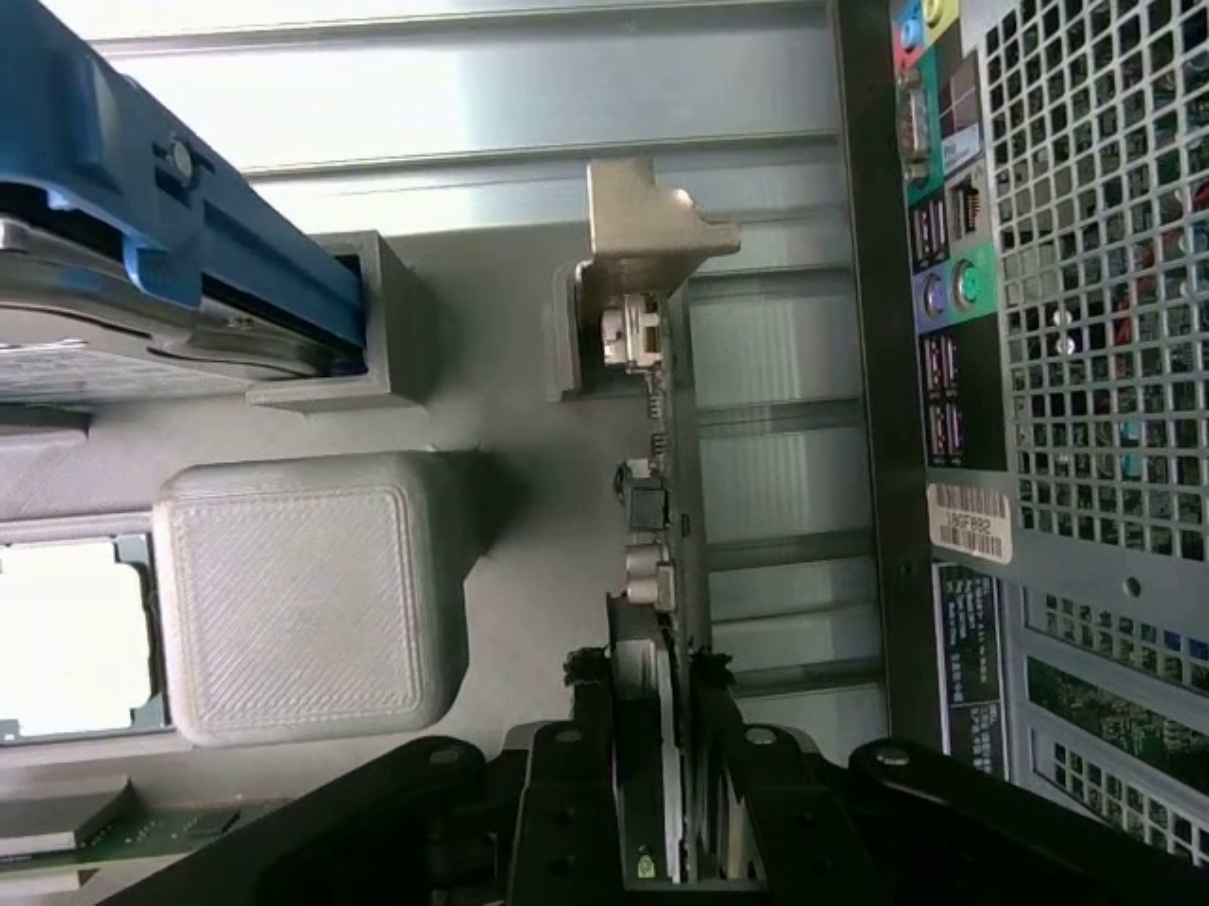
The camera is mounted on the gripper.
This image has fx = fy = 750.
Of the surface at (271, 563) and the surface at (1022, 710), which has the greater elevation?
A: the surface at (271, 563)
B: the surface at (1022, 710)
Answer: A
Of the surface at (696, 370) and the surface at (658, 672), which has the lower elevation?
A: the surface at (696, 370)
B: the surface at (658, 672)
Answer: A
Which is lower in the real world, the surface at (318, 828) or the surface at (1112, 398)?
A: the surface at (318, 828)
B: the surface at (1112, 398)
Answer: B
